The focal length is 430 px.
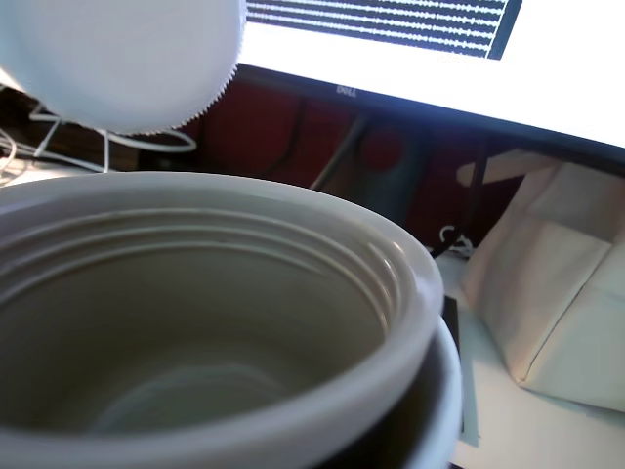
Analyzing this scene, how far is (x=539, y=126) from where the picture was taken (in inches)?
7.48

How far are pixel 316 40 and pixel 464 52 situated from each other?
3.25 inches

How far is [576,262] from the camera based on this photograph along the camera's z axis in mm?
241

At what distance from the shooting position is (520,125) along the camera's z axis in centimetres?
19.4

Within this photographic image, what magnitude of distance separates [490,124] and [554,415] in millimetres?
179

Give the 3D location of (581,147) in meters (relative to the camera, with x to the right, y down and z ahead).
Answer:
(0.112, -0.027, 0.182)

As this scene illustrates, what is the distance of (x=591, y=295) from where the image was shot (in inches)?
8.84

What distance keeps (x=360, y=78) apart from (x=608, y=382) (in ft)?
0.798

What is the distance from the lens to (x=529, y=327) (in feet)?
0.853

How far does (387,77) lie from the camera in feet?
0.717

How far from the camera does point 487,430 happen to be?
0.204 metres

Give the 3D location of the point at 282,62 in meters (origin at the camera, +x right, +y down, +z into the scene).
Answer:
(-0.035, -0.084, 0.242)

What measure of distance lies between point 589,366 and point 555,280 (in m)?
0.061

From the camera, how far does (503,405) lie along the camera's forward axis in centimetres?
23.0

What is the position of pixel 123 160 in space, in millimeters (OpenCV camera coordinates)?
(-223, -45, 403)

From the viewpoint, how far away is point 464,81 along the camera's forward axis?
20.1 centimetres

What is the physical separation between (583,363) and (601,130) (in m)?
0.149

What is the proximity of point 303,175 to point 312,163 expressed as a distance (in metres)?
0.017
